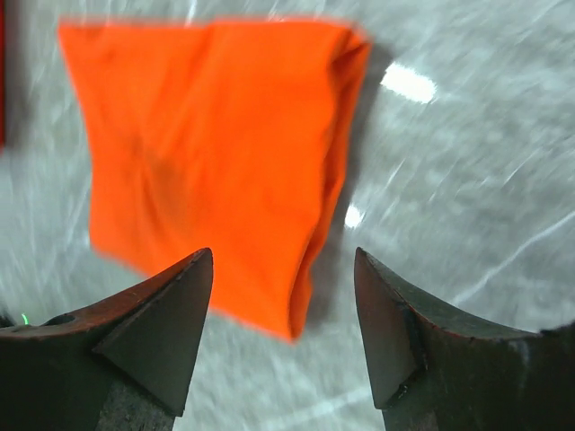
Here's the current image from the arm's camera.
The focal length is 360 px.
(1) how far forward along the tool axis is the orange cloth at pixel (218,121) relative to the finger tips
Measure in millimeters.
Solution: 113mm
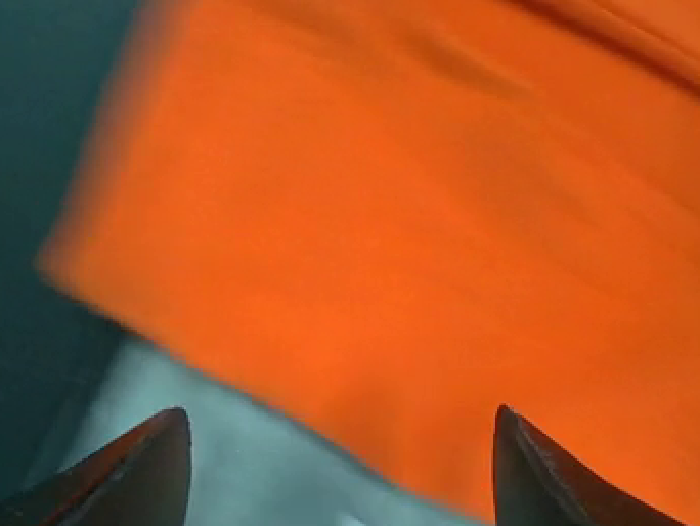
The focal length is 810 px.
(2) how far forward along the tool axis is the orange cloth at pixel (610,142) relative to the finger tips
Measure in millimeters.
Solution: 82mm
